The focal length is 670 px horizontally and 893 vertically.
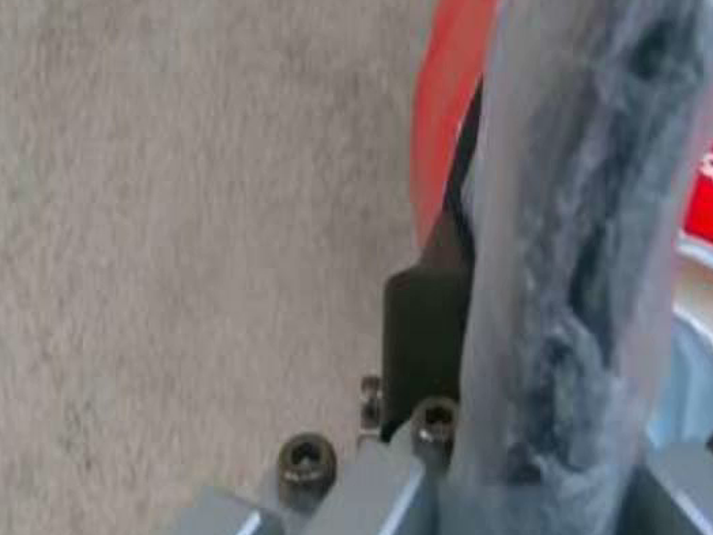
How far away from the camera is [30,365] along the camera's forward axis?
0.372 metres

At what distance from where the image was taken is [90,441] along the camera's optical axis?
0.370 m

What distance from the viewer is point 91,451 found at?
36.9 centimetres

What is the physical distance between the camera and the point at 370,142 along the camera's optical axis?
373mm

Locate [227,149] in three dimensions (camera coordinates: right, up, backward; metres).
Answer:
(-0.070, 0.049, -0.374)

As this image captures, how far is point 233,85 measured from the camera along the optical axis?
37.6cm

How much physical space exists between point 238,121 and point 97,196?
83mm

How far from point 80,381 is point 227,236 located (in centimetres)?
9.8

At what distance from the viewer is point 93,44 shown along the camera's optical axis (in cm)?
37.9

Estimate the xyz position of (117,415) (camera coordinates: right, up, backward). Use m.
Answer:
(-0.128, -0.060, -0.370)

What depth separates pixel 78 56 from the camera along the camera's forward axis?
0.379 meters

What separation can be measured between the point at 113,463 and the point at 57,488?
1.21 inches

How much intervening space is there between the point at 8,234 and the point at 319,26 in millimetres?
190

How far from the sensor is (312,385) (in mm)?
369

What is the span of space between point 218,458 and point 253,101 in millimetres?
148

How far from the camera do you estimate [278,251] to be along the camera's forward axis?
37.1 cm

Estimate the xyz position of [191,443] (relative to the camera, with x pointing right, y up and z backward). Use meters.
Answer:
(-0.089, -0.071, -0.369)

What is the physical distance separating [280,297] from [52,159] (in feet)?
0.451
